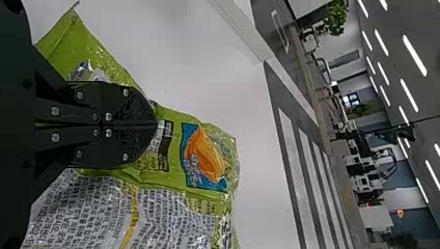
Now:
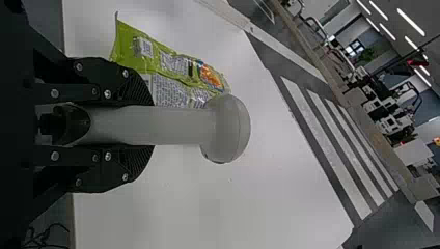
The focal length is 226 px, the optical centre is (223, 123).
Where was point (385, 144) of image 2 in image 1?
[353, 202]
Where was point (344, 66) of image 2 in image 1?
[336, 113]
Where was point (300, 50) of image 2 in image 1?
[303, 86]
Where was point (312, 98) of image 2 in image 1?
[301, 137]
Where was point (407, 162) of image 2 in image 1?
[367, 224]
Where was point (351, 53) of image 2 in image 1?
[346, 103]
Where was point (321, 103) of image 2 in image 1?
[307, 144]
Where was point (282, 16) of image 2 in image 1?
[296, 48]
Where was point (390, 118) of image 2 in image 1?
[365, 178]
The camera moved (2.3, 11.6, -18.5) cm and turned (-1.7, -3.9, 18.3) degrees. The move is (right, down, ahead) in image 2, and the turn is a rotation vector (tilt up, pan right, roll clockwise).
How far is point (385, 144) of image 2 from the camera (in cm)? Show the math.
In image 1: (353, 202)
Lens distortion: small
Without the rotation = (353, 202) rotated by (1.7, 3.9, -18.3) degrees = (391, 149)
Disparity in x = 391 - 385 = 6 px, too small to triangulate
Estimated depth ~ 651.8 cm
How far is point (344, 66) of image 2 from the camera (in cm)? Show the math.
In image 1: (336, 113)
Lens distortion: small
Without the rotation = (336, 113) rotated by (1.7, 3.9, -18.3) degrees = (346, 67)
Disparity in x = 346 - 344 = 2 px, too small to triangulate
Estimated depth ~ 998.0 cm
